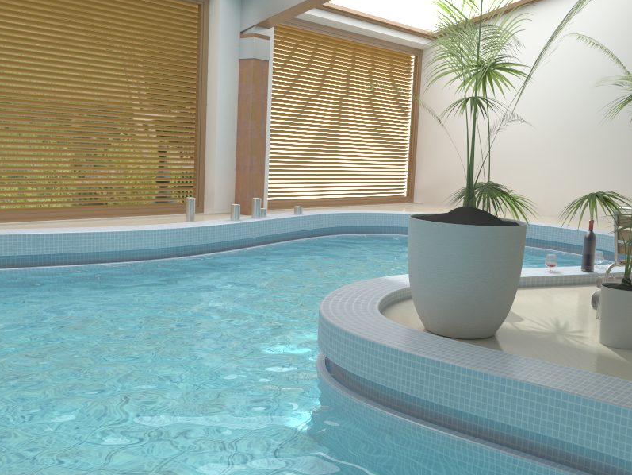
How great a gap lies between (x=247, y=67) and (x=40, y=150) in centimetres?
303

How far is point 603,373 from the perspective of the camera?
3344 mm

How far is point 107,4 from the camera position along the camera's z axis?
8.84 m

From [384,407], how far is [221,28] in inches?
291

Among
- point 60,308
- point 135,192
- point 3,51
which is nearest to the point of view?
point 60,308

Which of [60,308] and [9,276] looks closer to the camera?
[60,308]

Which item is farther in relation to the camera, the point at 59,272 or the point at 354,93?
the point at 354,93

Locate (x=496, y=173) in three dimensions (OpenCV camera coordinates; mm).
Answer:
(3310, -1173, 12825)

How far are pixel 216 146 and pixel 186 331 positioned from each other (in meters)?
5.46

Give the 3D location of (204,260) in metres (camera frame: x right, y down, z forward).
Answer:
(-1.19, 0.25, 7.59)

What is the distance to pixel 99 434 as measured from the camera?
305 cm

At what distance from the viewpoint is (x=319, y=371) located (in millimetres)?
4011

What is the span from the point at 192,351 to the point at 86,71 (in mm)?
5631

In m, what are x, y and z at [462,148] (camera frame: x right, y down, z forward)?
(2.79, -1.69, 13.25)

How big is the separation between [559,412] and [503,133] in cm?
1044

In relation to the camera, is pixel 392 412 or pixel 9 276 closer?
pixel 392 412

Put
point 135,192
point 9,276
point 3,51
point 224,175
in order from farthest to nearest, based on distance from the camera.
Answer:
1. point 135,192
2. point 224,175
3. point 3,51
4. point 9,276

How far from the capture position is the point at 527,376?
9.81 feet

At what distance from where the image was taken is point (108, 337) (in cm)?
454

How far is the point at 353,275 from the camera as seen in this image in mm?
7132

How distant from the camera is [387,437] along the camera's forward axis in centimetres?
314

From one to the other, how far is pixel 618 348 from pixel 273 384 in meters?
1.88

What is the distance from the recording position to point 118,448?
293cm
